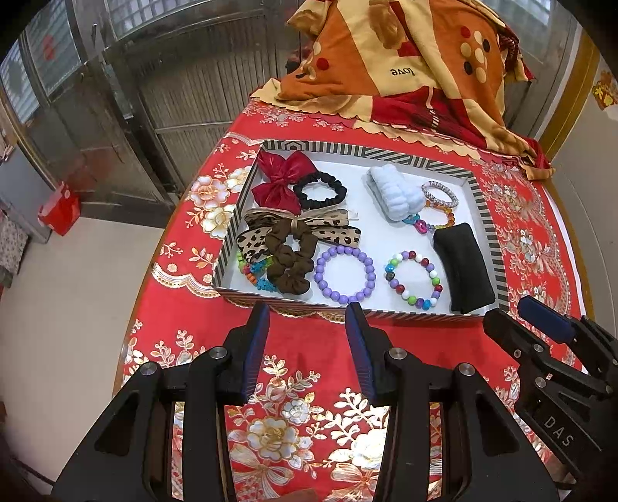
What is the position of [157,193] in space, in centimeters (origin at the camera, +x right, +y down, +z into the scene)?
(-85.6, -34.0, 114.7)

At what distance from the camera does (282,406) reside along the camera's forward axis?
0.196 m

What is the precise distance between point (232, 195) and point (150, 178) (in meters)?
1.033

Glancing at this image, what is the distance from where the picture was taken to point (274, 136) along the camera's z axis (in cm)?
38.5

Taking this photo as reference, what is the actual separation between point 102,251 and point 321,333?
1.743m

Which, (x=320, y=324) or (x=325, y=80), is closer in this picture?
(x=320, y=324)

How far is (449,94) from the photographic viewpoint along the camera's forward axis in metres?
0.368

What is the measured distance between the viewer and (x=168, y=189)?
3.976 ft

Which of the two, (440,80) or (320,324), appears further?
(440,80)

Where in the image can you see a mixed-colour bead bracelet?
(413, 279)

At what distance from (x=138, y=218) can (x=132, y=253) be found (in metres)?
0.257

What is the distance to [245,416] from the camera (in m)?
0.190

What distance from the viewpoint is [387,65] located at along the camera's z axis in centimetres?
38.1

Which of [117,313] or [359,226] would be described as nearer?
[359,226]

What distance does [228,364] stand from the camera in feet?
0.247

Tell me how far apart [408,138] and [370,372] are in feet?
1.429

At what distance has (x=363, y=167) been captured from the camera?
336 millimetres

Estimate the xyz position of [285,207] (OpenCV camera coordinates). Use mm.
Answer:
(-25, -55, 284)
